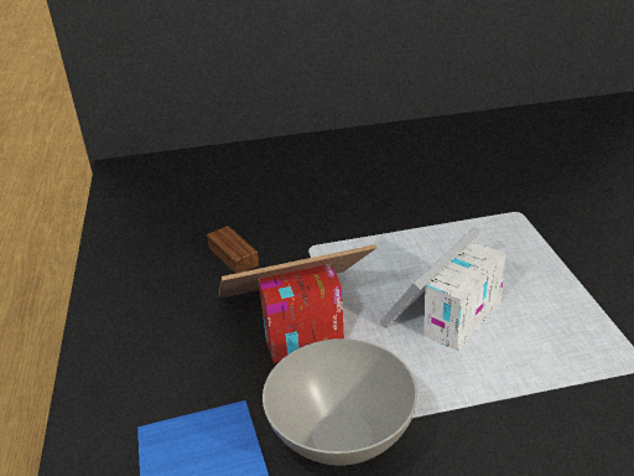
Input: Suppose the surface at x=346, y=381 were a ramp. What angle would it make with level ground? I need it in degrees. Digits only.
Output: 51
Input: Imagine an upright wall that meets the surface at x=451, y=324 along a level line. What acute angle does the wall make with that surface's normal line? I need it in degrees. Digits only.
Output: 90
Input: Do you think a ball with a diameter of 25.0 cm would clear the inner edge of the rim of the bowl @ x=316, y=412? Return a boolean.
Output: False
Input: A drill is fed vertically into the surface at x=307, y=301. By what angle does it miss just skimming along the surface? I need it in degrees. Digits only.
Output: 0
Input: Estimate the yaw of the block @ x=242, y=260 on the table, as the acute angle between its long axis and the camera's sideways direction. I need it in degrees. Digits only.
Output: 55
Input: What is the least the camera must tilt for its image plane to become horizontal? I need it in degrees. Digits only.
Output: 56
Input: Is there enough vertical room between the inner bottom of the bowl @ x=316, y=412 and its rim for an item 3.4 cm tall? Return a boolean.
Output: True
